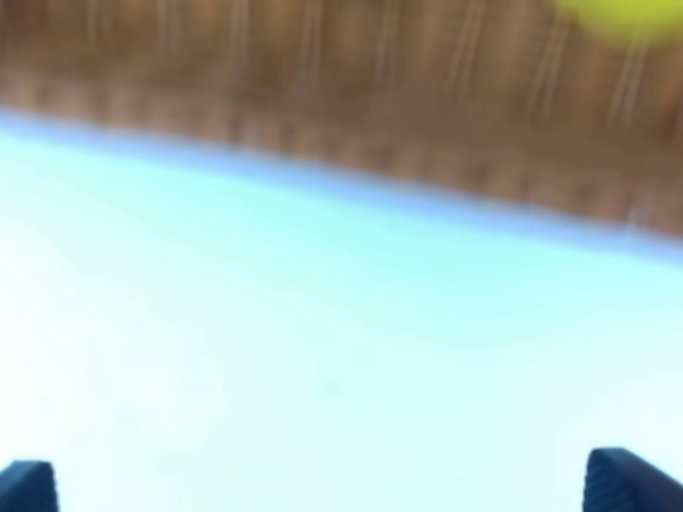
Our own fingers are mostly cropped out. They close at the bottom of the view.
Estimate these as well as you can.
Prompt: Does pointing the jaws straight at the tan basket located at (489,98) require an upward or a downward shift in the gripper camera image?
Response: up

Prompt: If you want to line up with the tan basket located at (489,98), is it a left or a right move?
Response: right

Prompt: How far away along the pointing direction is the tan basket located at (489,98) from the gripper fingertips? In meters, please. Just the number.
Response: 0.154

